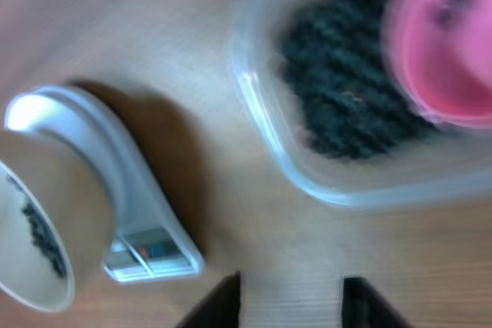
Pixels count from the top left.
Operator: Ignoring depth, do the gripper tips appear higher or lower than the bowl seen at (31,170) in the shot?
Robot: Lower.
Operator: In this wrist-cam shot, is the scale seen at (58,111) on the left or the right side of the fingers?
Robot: Left.
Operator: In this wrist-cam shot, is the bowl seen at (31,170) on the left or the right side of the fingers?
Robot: Left.
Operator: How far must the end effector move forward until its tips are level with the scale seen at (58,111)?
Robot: 20.3 centimetres.
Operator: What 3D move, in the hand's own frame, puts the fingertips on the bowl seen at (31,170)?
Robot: Left by 19.1 centimetres, down by 2.6 centimetres and forward by 14.0 centimetres.
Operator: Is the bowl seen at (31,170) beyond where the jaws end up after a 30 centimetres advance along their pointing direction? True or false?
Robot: False.
